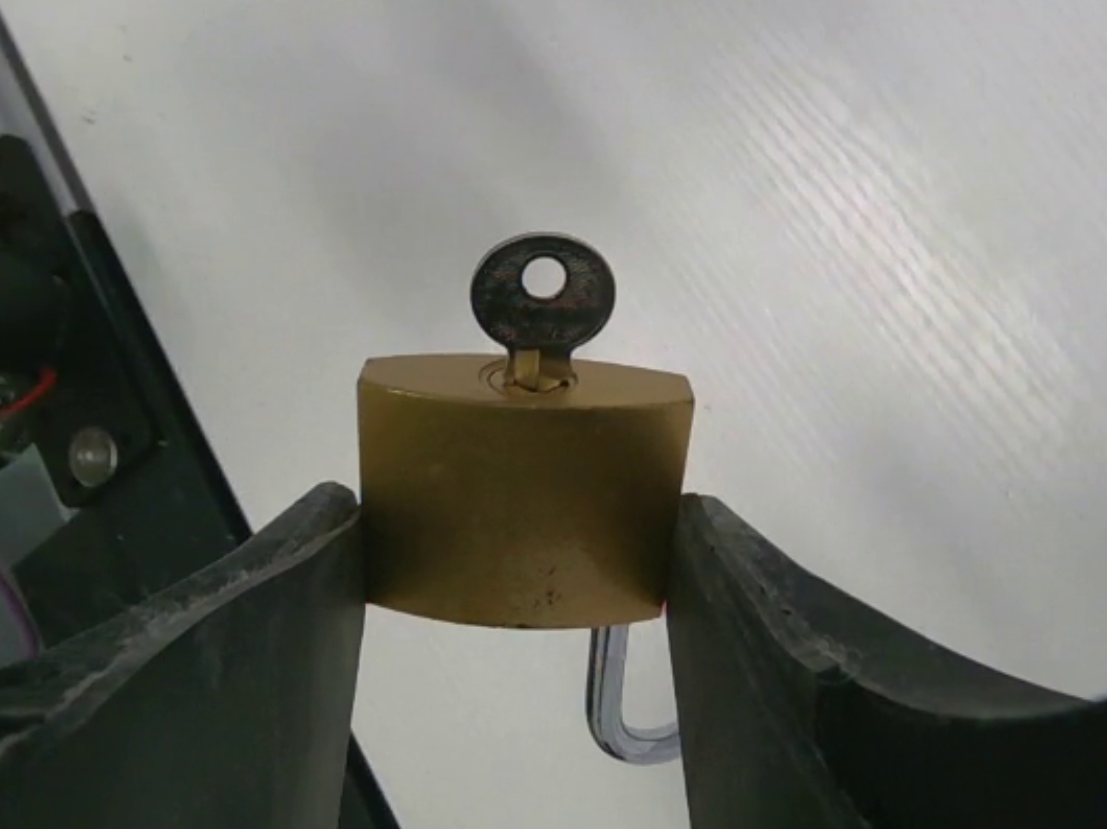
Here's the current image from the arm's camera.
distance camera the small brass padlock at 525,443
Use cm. Around 12.5 centimeters.
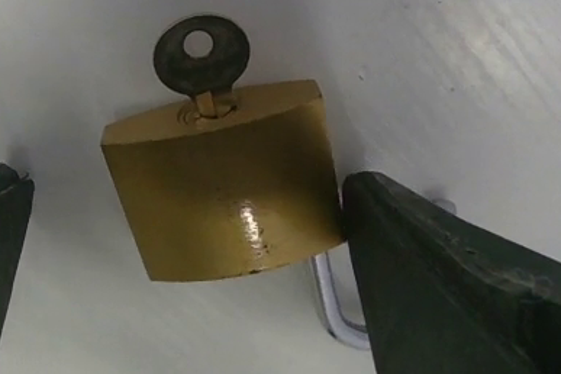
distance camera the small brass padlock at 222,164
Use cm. Around 12.7 centimeters.
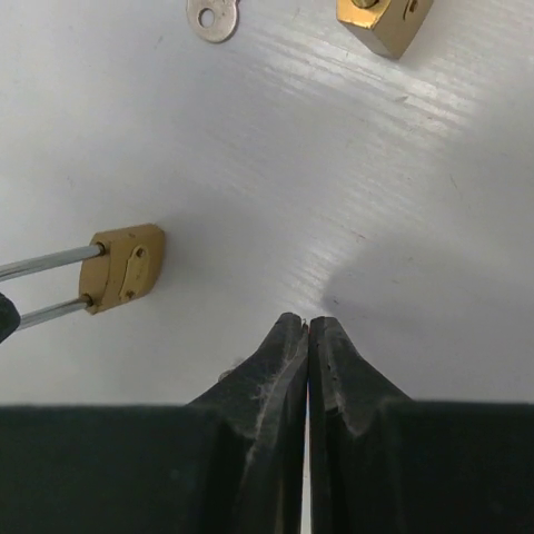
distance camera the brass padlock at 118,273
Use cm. Around 15.9 centimeters.
